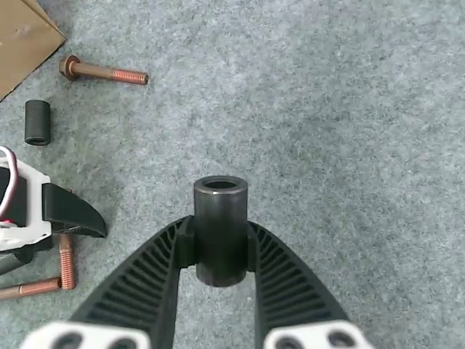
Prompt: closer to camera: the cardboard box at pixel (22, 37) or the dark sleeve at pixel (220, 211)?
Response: dark sleeve

